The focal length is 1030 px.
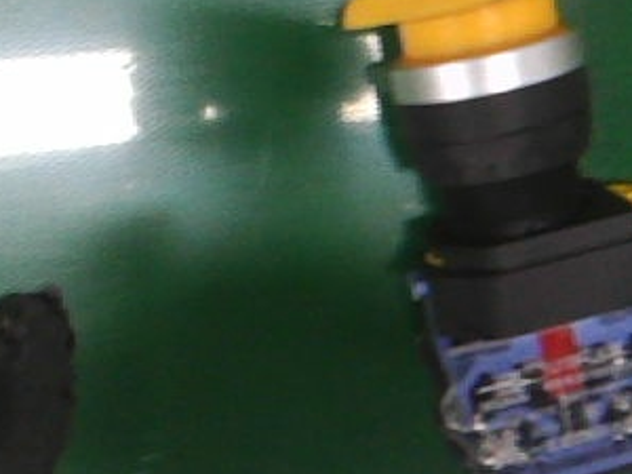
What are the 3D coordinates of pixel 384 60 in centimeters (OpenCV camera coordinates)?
(1.1, -2.9, 17.0)

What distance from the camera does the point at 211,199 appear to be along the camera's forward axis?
173 millimetres

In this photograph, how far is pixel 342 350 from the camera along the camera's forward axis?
179 millimetres

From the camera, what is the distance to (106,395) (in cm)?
17.8

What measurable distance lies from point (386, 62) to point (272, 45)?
0.02m

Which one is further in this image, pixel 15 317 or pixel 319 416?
pixel 319 416

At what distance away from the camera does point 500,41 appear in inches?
5.69

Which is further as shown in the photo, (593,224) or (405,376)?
(405,376)

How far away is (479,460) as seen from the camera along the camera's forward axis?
0.15 meters

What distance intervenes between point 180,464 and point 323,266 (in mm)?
40

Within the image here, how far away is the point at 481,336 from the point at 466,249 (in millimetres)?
13

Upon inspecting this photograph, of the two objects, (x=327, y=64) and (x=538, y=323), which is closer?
(x=538, y=323)

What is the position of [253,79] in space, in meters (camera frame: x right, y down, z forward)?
(-0.010, -0.026, 0.170)

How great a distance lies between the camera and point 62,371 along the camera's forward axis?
113 mm

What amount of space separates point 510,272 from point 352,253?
0.116ft

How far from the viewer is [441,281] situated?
0.15m

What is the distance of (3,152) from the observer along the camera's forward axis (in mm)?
170

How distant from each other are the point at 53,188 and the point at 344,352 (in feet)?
0.18

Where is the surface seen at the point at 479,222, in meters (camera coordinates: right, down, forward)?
(0.024, -0.002, 0.154)

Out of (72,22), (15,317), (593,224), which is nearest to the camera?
(15,317)

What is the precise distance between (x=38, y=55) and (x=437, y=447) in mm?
93

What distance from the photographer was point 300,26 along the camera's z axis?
169 mm

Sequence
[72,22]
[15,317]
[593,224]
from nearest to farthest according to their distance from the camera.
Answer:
1. [15,317]
2. [593,224]
3. [72,22]
